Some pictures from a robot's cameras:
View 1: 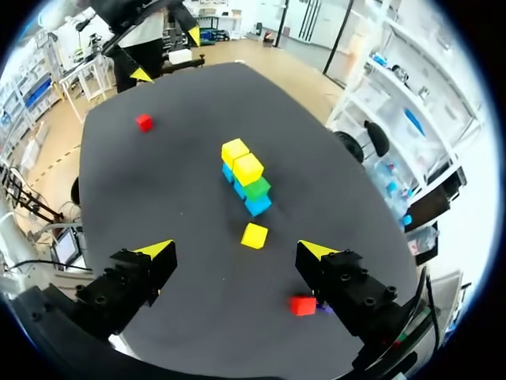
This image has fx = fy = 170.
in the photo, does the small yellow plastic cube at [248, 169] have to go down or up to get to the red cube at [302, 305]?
down
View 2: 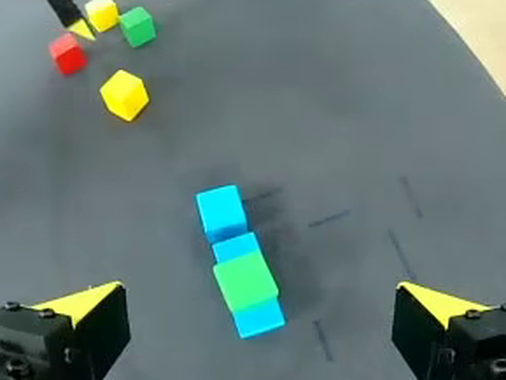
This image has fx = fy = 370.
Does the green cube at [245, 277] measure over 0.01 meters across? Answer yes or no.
yes
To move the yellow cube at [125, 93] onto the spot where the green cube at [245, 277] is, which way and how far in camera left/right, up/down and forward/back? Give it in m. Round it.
0.12 meters to the right, then 0.13 meters down, then 0.10 meters back
